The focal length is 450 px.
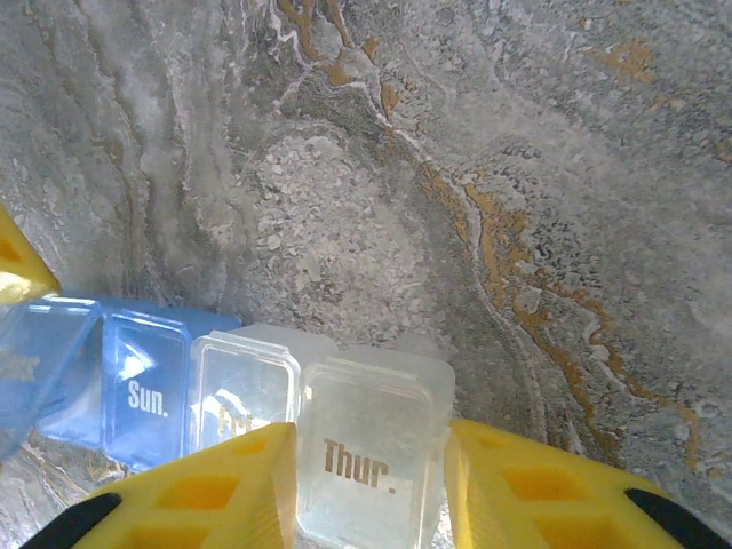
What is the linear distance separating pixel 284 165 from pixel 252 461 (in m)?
0.072

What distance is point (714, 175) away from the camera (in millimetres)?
80

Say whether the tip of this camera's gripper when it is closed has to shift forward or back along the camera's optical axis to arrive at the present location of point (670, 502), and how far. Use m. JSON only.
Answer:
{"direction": "back", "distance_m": 0.034}

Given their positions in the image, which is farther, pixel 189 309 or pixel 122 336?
pixel 189 309

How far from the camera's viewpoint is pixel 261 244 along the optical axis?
0.394 feet

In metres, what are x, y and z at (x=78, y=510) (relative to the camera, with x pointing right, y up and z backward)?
(-0.040, -0.032, -0.061)

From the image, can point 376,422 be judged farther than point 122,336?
No

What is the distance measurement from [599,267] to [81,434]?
14.2cm

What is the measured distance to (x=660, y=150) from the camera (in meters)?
0.083

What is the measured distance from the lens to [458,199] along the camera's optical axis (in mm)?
99

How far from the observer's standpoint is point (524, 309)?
3.74 inches

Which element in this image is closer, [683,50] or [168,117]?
[683,50]

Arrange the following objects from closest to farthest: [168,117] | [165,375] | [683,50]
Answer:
[683,50], [165,375], [168,117]

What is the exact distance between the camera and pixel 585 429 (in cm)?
9.2

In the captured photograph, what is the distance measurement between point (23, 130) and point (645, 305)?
197mm

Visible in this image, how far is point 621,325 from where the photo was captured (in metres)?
0.088

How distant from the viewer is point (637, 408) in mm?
88

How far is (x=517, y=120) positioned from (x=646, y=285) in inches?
1.64

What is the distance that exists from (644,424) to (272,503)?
7.2 centimetres

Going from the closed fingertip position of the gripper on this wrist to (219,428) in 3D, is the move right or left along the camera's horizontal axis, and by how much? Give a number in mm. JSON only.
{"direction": "left", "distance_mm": 34}

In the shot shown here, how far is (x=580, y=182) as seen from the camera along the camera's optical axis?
0.089m

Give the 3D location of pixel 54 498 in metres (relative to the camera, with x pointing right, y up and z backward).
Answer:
(-0.117, -0.084, -0.166)

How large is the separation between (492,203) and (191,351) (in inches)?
2.93

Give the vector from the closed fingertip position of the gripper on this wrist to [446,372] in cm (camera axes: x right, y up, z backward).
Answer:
(1.7, 1.4, -0.6)

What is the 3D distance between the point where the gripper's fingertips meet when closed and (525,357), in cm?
3.7

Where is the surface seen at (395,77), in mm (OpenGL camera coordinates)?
(6, 45, -102)

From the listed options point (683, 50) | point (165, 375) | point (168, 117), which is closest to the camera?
point (683, 50)
